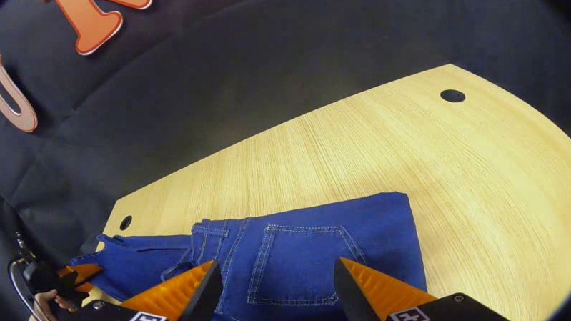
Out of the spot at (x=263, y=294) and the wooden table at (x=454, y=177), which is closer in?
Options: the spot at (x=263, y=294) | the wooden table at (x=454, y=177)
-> the spot at (x=263, y=294)
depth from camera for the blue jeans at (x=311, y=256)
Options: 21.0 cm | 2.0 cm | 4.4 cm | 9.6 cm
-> 21.0 cm
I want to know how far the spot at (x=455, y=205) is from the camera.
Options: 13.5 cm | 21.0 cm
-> 21.0 cm
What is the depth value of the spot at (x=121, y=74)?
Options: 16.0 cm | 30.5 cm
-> 30.5 cm
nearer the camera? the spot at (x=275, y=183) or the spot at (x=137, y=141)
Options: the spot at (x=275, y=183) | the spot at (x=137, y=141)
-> the spot at (x=275, y=183)
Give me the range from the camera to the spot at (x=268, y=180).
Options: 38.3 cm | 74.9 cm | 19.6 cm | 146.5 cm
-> 38.3 cm
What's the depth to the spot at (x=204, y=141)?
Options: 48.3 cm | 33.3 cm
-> 48.3 cm
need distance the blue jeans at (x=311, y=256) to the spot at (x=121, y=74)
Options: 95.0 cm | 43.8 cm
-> 43.8 cm
